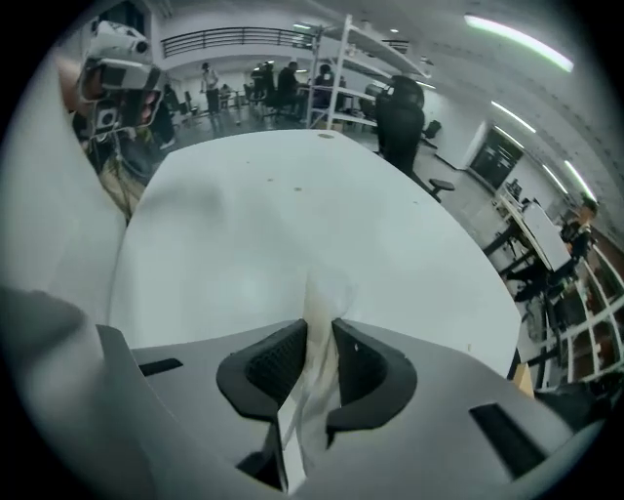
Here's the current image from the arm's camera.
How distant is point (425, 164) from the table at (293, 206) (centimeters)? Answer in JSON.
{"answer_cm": 459.2}
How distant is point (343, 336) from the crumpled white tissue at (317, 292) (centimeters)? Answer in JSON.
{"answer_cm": 4.7}
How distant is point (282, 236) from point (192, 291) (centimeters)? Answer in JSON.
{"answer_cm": 11.1}
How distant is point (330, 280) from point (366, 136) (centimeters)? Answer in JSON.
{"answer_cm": 371.7}
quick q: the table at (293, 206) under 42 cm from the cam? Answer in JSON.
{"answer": true}
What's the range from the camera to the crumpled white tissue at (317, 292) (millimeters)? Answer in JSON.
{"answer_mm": 130}
